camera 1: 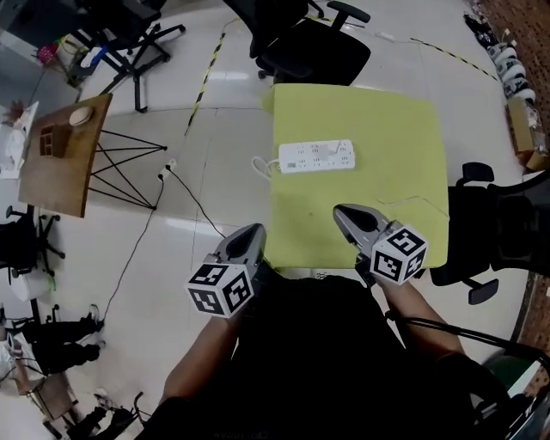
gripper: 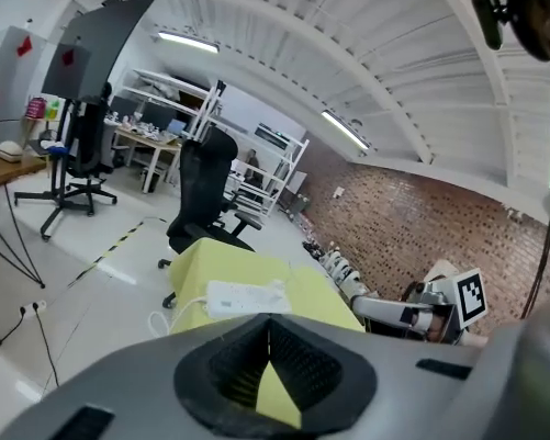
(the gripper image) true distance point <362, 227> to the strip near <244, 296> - 325 cm
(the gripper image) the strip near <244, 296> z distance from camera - 36 cm
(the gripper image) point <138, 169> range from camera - 257 cm
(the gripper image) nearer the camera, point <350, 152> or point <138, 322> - point <138, 322>
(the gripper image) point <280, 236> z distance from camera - 344 cm
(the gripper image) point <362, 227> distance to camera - 306 cm
